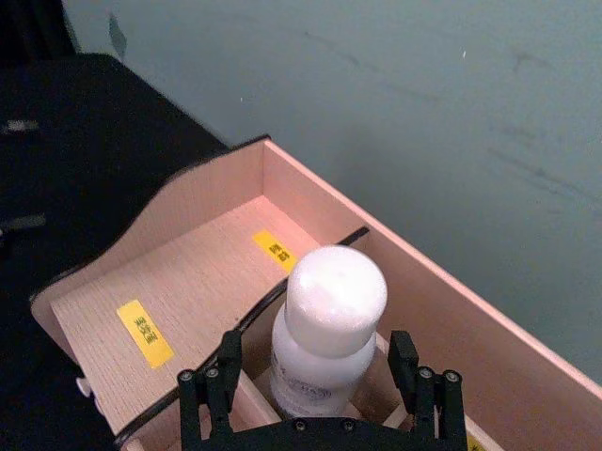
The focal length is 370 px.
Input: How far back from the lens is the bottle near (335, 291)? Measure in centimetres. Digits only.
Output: 12.5
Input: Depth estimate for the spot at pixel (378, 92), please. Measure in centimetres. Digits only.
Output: 29.4
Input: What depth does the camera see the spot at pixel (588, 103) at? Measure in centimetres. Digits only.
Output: 19.8
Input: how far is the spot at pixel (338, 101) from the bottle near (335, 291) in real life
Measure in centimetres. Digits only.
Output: 24.6
